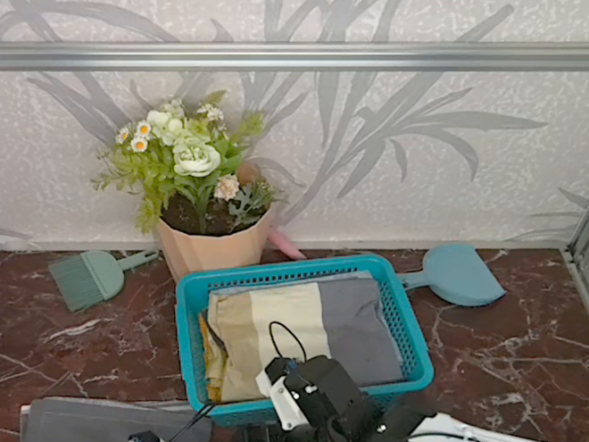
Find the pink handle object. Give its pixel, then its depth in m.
(277, 237), 1.235 m
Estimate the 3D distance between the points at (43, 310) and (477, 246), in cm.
80.3
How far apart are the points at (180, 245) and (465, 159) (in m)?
0.52
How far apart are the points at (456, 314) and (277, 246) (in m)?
0.34
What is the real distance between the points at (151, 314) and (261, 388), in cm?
37.0
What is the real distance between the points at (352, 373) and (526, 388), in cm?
29.1
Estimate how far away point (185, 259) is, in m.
1.05
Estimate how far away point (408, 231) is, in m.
1.26
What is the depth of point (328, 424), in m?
0.68
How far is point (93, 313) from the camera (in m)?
1.14
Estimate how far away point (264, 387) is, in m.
0.83
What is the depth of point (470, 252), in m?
1.23
